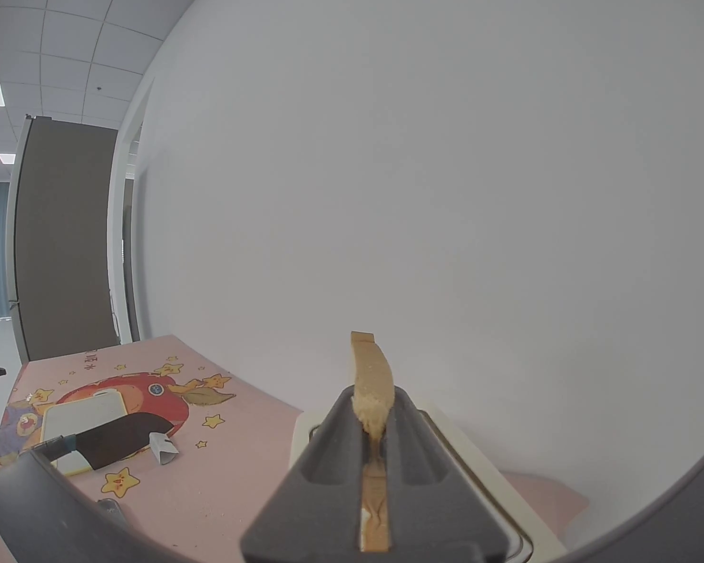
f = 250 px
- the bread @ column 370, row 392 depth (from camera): 8cm.
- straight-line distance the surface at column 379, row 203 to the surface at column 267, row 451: 41cm.
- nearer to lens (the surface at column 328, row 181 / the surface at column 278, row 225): The surface at column 328, row 181.
